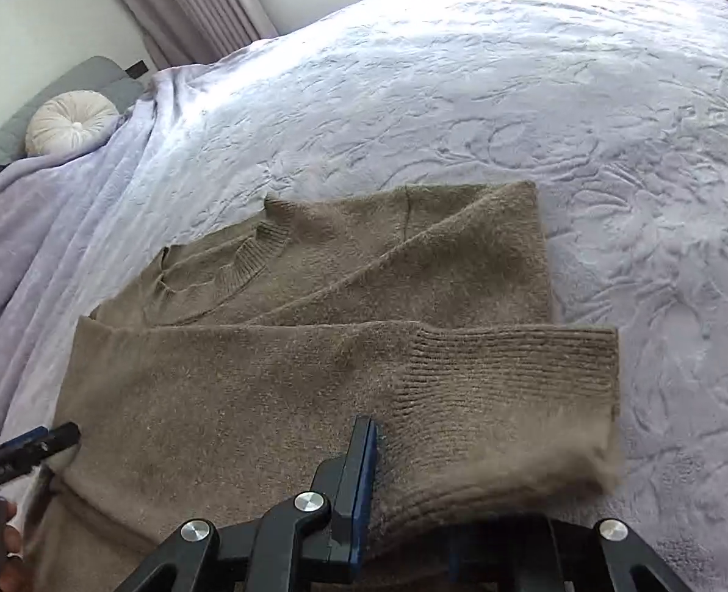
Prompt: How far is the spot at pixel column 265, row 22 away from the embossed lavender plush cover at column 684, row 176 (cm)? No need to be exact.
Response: Approximately 182 centimeters

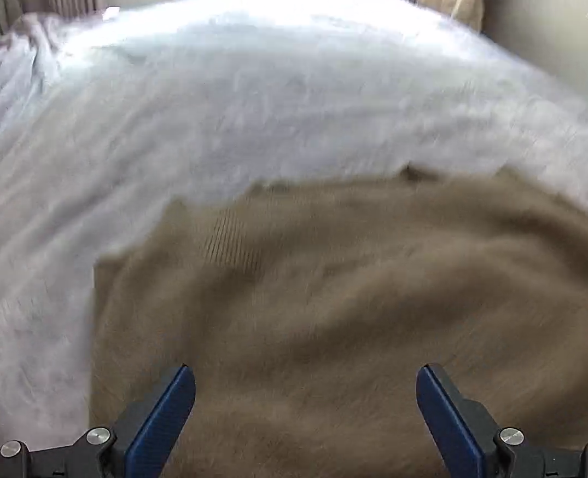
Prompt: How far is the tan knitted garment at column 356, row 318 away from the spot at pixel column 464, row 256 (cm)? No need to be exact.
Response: Approximately 10 centimeters

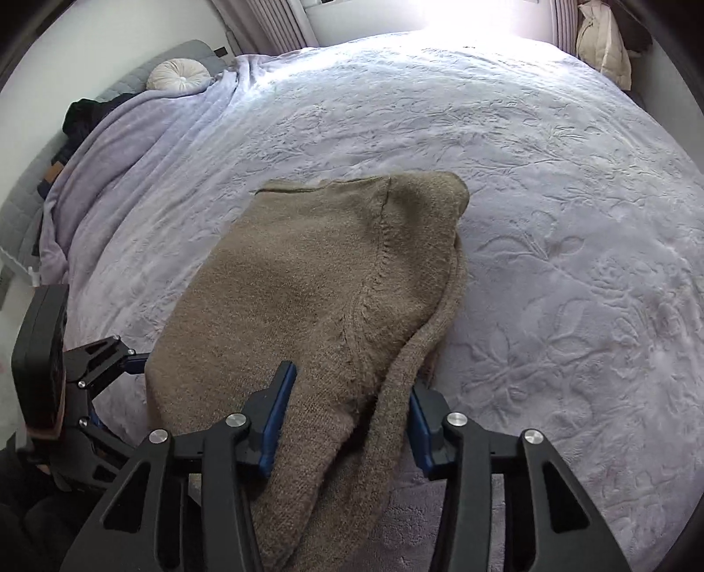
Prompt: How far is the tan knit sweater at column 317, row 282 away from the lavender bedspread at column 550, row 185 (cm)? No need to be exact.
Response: Approximately 24 centimeters

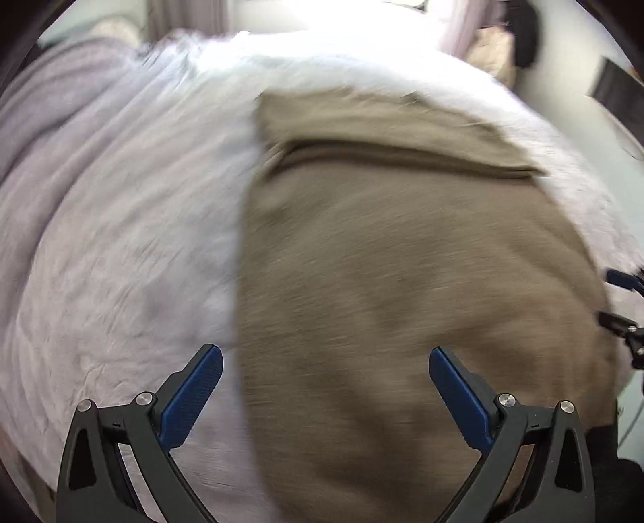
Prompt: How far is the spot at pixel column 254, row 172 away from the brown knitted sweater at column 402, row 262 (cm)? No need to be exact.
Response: Approximately 14 centimeters

